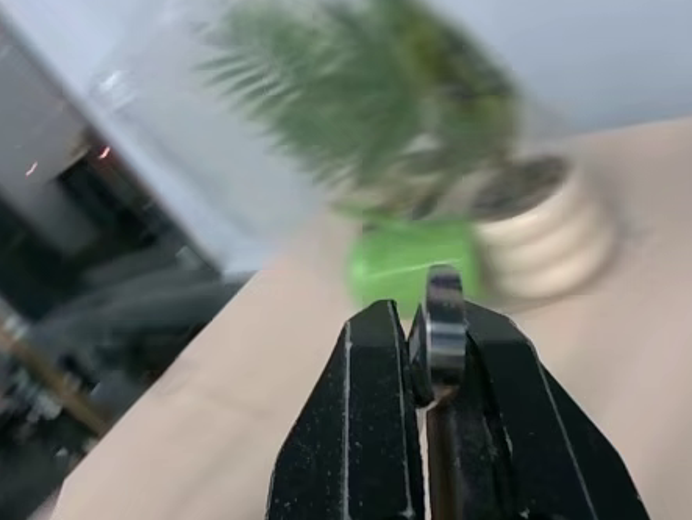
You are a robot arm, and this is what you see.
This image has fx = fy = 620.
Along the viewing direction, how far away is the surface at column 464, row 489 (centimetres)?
6.2

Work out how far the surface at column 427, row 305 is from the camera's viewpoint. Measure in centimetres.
7.2

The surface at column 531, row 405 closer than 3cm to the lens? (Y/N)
N

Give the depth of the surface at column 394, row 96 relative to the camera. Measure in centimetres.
35.1

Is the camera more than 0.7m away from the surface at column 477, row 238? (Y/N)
N

